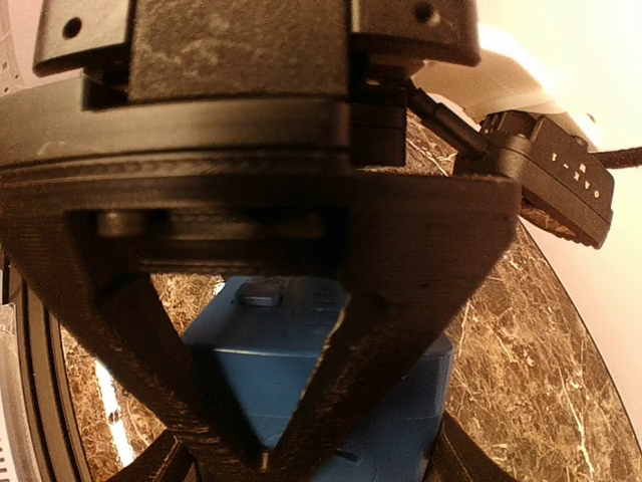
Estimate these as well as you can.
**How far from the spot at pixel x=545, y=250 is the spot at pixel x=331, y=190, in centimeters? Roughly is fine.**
64 centimetres

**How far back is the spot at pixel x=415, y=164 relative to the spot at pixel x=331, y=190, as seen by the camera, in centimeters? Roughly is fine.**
52 centimetres

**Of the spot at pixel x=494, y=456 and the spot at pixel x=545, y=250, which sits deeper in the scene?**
the spot at pixel x=545, y=250

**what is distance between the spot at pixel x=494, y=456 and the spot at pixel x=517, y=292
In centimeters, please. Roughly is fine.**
24 centimetres

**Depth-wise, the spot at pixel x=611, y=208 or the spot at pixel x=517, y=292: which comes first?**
the spot at pixel x=611, y=208

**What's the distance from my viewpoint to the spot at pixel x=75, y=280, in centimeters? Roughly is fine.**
4 centimetres

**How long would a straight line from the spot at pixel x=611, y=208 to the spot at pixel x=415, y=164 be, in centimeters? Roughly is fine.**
50 centimetres

